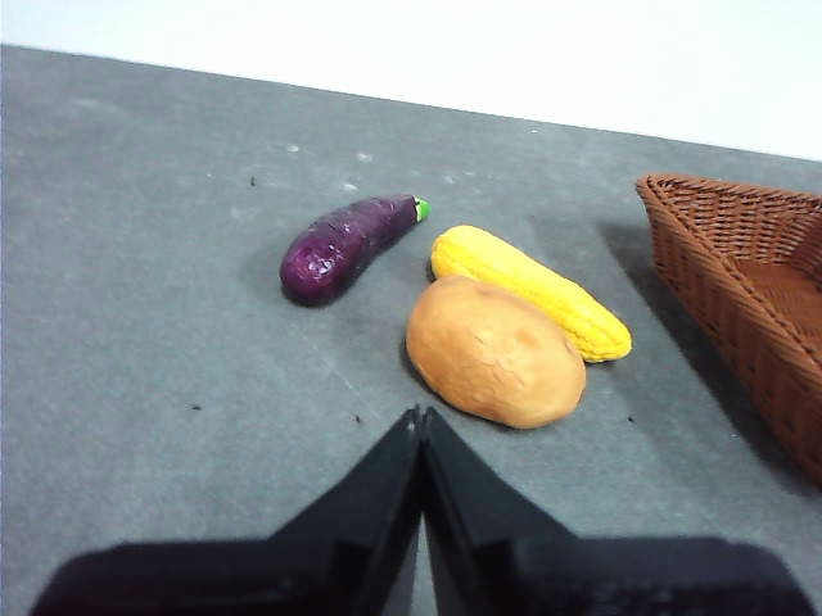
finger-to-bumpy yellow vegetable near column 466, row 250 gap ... 23 centimetres
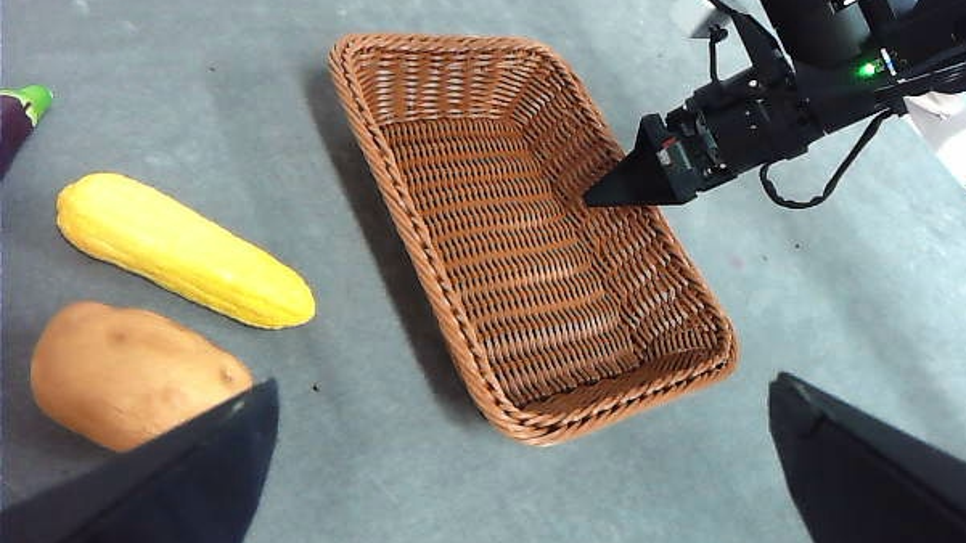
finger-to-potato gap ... 24 centimetres
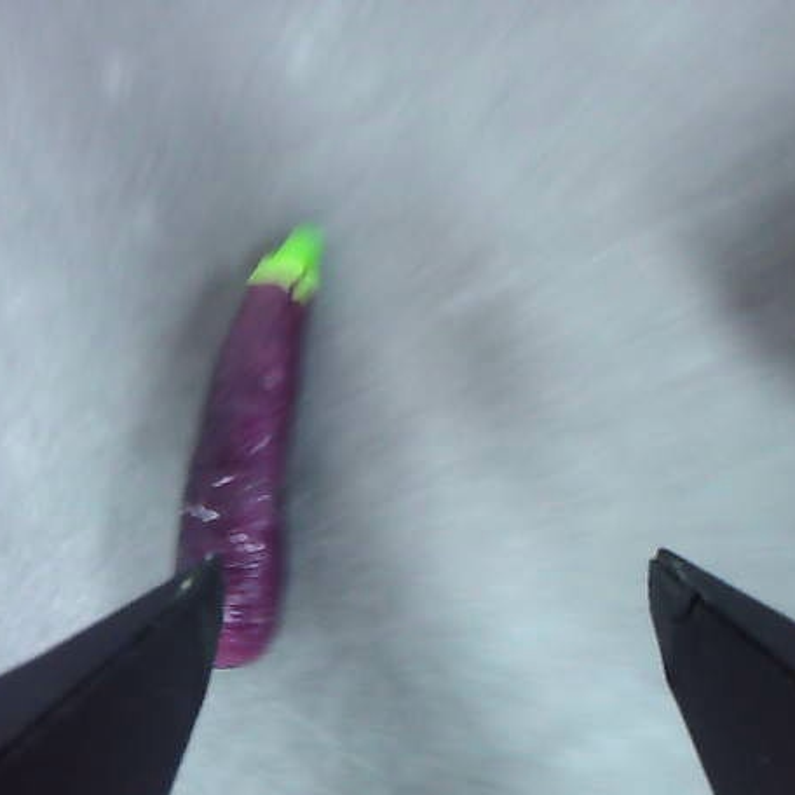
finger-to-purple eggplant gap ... 17 centimetres
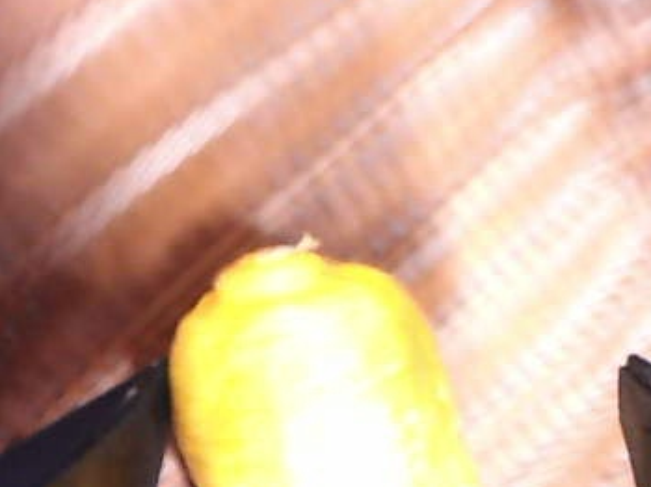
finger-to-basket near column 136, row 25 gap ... 8 centimetres
